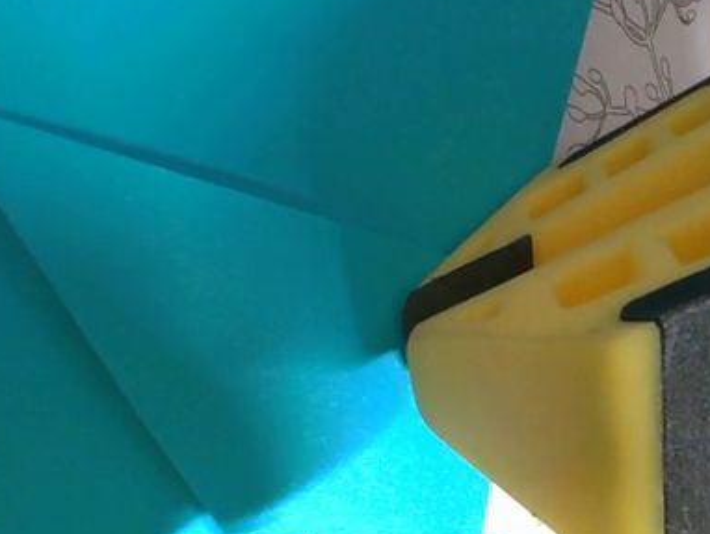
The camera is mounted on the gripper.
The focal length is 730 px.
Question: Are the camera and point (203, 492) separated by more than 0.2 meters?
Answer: Nope

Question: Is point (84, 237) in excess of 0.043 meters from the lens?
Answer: Yep

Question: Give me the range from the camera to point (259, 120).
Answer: Approximately 0.100 meters.

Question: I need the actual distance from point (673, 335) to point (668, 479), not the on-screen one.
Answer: Straight line: 0.017 meters.

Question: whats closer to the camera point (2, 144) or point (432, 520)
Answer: I'd say point (2, 144).

